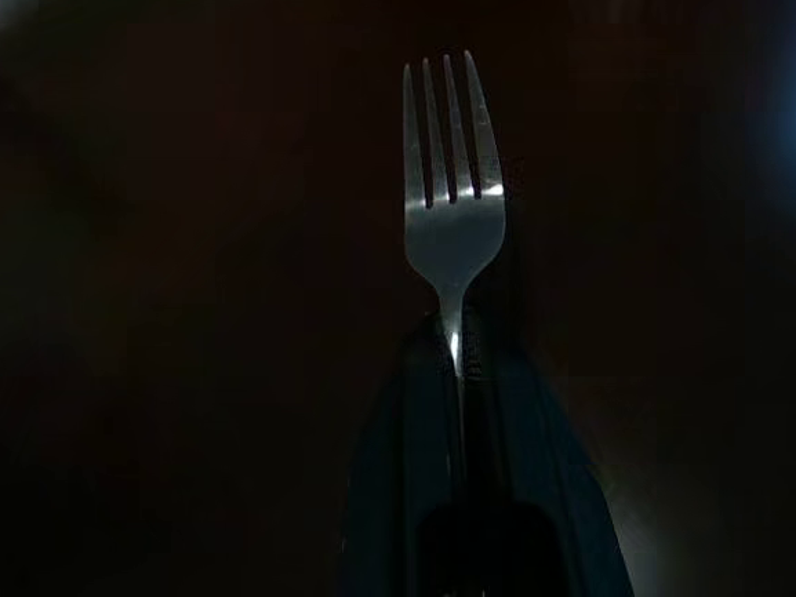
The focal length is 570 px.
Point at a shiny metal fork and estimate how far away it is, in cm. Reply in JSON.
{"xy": [454, 232], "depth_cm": 11.1}
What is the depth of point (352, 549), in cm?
6.5
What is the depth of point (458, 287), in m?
0.104
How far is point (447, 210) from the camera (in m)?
0.116
